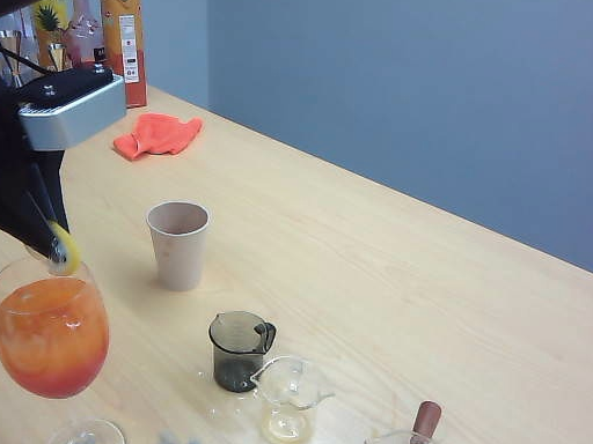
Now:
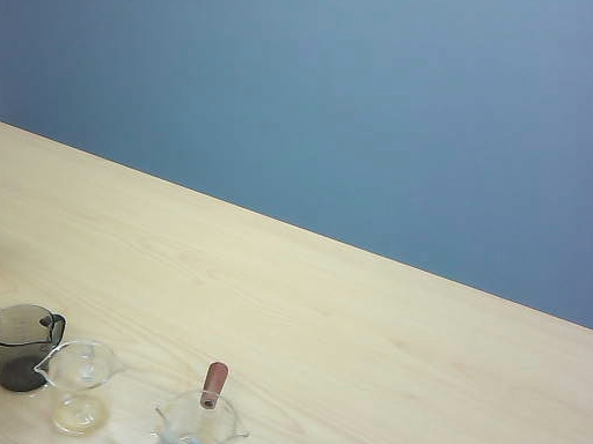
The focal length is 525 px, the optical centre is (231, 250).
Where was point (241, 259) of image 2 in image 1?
[457, 279]
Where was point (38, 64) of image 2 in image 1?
[251, 50]
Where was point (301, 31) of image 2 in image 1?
[544, 8]
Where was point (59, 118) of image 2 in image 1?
[265, 103]
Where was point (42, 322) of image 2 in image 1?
[256, 329]
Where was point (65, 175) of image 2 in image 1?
[276, 173]
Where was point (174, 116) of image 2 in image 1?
[381, 102]
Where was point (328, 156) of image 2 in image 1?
[563, 151]
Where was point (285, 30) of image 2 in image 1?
[524, 7]
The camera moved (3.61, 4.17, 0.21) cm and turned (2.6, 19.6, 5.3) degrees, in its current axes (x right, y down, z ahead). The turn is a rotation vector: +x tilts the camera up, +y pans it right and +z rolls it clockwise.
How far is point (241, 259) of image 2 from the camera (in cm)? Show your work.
Match in image 1: (457, 279)
Lens distortion: small
With the camera's turn undone = (457, 279) rotated by (-2.6, -19.6, -5.3) degrees = (268, 288)
Parallax in y = 288 - 259 = 29 px
Pixels from centre = 288 - 250 = 38 px
Depth = (focal length × move down - pixels from centre × move ahead) / parallax = (525 × 4.17 - 38 × 0.21) / 29 = (2189.25 - 7.98) / 29 = 2181.27 / 29 = 75.2 cm
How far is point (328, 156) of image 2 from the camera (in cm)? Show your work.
Match in image 1: (563, 151)
Lens distortion: small
With the camera's turn undone = (563, 151) rotated by (-2.6, -19.6, -5.3) degrees = (340, 169)
Parallax in y = 169 - 156 = 13 px
Pixels from centre = 169 - 250 = -81 px
Depth = (focal length × move down - pixels from centre × move ahead) / parallax = (525 × 4.17 - (-81) × 0.21) / 13 = (2189.25 - (-17.01)) / 13 = 2206.26 / 13 = 169.7 cm
